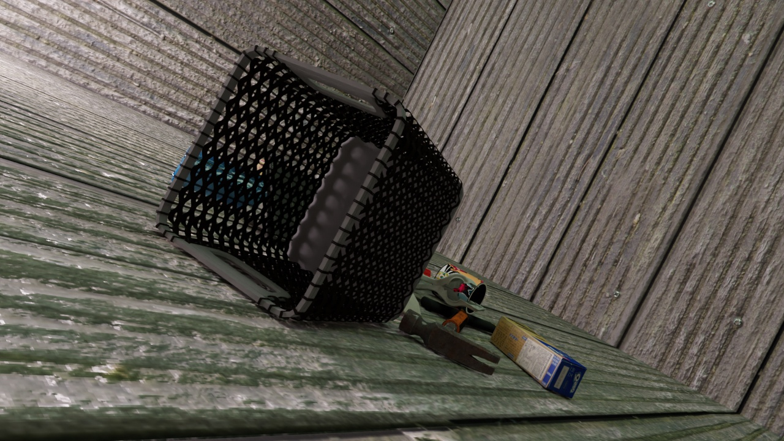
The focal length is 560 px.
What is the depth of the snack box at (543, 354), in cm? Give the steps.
Edges: (494, 329), (578, 386)
True span across the view ≈ 17.2 cm
Span in pixels = √((578 − 494)² + (386 − 329)²) = 102 px
Depth = focal length × true span ÷ span in pixels = 560 × 17.2 ÷ 102 = 94.4 cm
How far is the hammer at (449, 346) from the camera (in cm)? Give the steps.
Edges: (400, 320), (494, 367)
True span across the view ≈ 16.6 cm
Span in pixels = √((494 − 400)² + (367 − 320)²) = 105 px
Depth = focal length × true span ÷ span in pixels = 560 × 16.6 ÷ 105 = 88.5 cm
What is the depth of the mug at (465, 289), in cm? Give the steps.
Edges: (440, 267), (485, 296)
True span across the view ≈ 12.3 cm
Span in pixels = √((485 − 440)² + (296 − 267)²) = 54 px
Depth = focal length × true span ÷ span in pixels = 560 × 12.3 ÷ 54 = 127.6 cm
